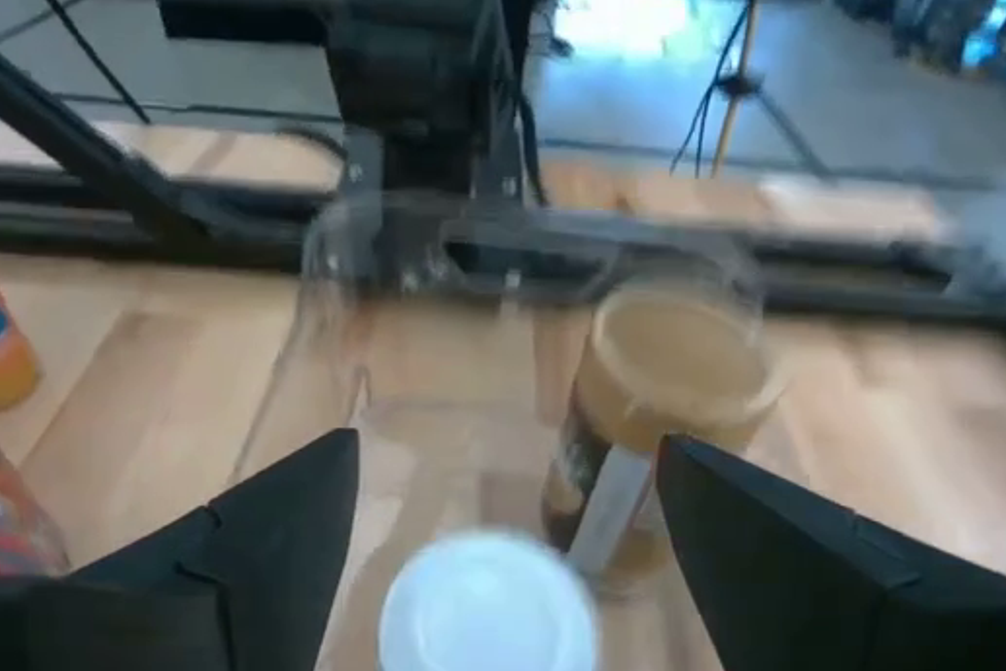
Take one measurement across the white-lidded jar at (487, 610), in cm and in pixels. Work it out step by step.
Actual size ≈ 4.4 cm
Edge pixels: (382, 610), (594, 610)
Apparent size = 594 − 382 = 212 px
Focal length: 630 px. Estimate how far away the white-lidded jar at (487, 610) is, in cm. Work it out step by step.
Depth = focal length × actual size / apparent size = 630 × 4.4 / 212 = 13.1 cm
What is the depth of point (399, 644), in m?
0.125
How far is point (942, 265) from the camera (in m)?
0.412
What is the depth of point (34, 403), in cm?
30.2
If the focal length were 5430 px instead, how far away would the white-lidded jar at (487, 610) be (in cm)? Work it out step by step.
Depth = focal length × actual size / apparent size = 5430 × 4.4 / 212 = 112.7 cm
